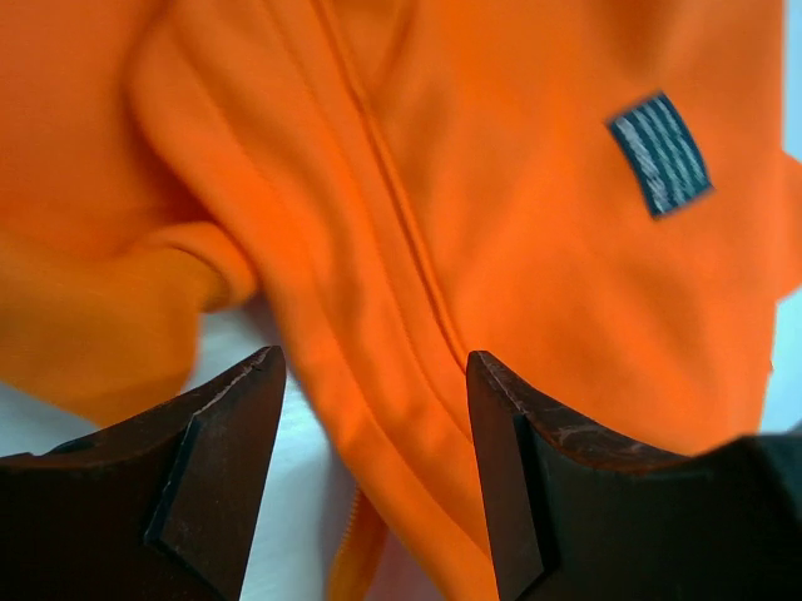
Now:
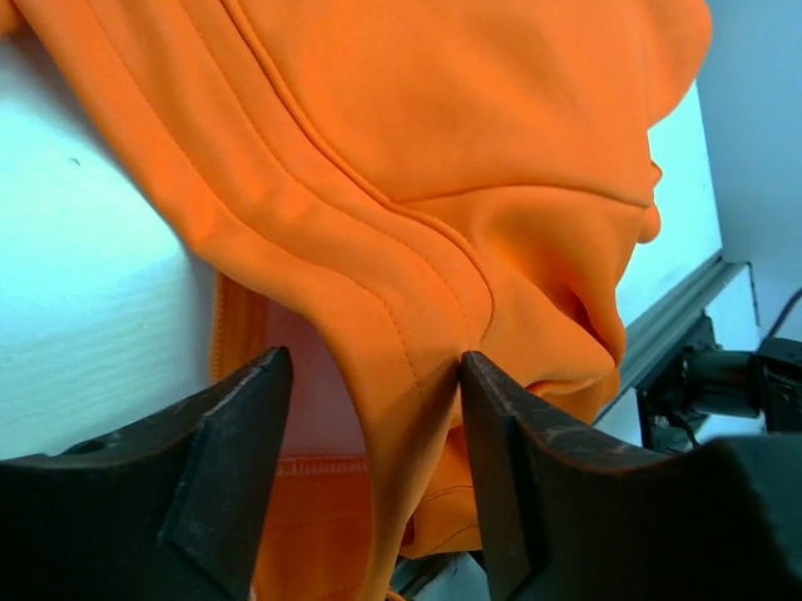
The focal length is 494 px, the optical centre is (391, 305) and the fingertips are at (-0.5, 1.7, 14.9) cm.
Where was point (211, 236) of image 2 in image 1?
[355, 441]
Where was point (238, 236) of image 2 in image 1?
[379, 446]
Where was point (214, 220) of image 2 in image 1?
[361, 427]
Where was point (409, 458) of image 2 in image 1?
out of view
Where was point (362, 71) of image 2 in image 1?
[521, 306]
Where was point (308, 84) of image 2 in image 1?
[466, 312]
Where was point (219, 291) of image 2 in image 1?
[355, 505]
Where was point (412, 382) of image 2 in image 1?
out of view
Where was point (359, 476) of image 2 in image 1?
out of view
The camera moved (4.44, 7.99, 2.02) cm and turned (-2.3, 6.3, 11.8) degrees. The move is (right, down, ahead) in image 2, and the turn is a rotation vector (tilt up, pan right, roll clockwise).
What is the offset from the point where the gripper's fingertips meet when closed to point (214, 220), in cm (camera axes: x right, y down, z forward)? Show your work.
Match in image 1: (361, 427)
Lens distortion: small
Without the rotation = (361, 427) rotated by (2.3, -6.3, -11.8) degrees = (331, 417)
Disparity in y = 417 - 220 = 197 px
Pixels from centre = 417 - 305 = 112 px
Depth = (focal length · move down - pixels from centre · move ahead) / disparity = (494 · 7.99 - 112 · 2.02) / 197 = (3947.06 - 226.24) / 197 = 3720.82 / 197 = 18.9 cm
Right of the camera = (x - centre x) · depth / focal length = (214 - 391) · 18.9 / 494 = -6.8 cm
Down from the camera = (y - centre y) · depth / focal length = (220 - 305) · 18.9 / 494 = -3.3 cm
Offset = (right, down, depth) - fingertips = (-6.8, -3.3, 18.9) - (-0.5, 1.7, 14.9) = (-6.3, -5.0, 4.0) cm
Is that point where the fingertips would close? no
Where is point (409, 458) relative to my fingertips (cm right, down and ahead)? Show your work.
Match in image 1: out of view, so can't triangulate
Estimated depth ≈ 14.4 cm
Right of the camera = (x - centre x) · depth / focal length = (409 - 391) · 14.4 / 494 = 0.5 cm
Down from the camera = (y - centre y) · depth / focal length = (458 - 305) · 14.4 / 494 = 4.5 cm
Offset = (right, down, depth) - fingertips = (0.5, 4.5, 14.4) - (-0.5, 1.7, 14.9) = (1.0, 2.8, -0.5) cm
Is that point where the fingertips would close? maybe
